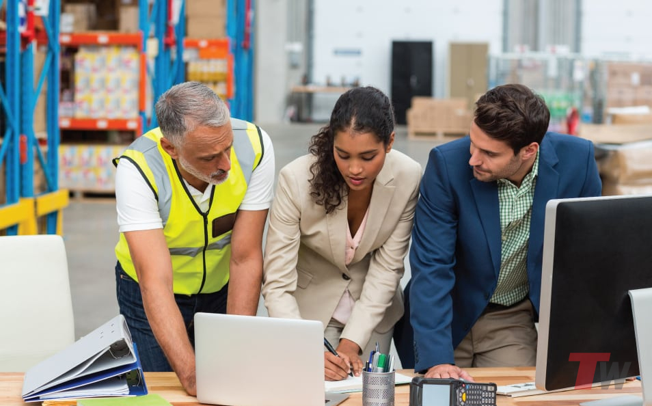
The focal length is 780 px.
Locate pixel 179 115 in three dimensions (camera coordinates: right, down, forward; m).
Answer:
(-0.38, -0.23, 2.06)

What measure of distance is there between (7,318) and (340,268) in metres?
1.04

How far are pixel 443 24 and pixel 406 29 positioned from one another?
0.81 metres

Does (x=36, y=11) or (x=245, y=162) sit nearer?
(x=245, y=162)

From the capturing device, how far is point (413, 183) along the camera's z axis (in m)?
2.42

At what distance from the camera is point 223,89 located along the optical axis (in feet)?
33.7

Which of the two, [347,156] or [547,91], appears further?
[547,91]

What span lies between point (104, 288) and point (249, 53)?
8934 millimetres

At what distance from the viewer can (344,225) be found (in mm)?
2430

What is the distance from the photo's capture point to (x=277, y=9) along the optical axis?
16484 millimetres

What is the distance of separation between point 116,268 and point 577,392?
1560mm

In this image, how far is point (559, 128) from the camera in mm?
11906

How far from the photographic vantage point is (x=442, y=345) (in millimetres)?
2160

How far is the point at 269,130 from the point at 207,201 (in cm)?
1221

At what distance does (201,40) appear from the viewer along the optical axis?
31.9ft

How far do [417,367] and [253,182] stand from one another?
2.35 feet

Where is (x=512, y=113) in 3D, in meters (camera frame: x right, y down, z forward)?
(0.48, -0.23, 2.03)

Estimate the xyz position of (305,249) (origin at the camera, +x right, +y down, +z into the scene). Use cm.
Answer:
(-7, 16, 261)

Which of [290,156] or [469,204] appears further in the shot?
[290,156]

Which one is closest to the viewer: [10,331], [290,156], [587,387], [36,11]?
[587,387]

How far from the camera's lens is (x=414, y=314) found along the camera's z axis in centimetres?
227

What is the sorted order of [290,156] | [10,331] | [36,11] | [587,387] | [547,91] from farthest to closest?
[547,91] > [290,156] > [36,11] > [10,331] > [587,387]

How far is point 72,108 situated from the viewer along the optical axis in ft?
26.3
